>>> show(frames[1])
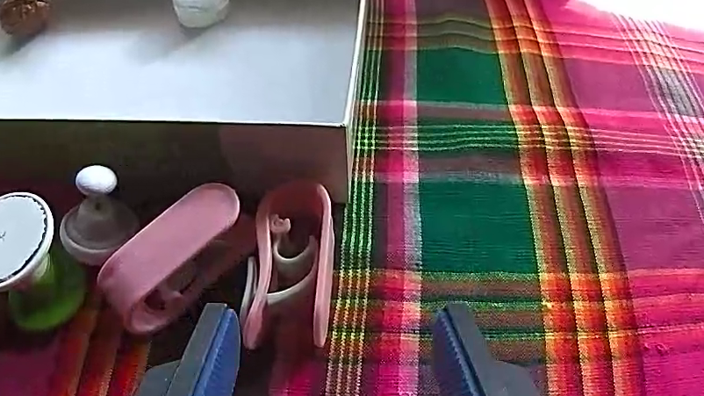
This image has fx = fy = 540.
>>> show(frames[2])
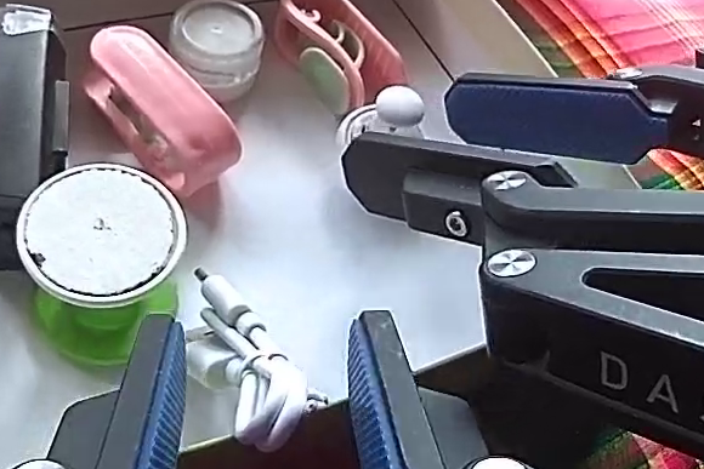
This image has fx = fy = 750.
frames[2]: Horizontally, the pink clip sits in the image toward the left.
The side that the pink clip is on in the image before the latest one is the left.
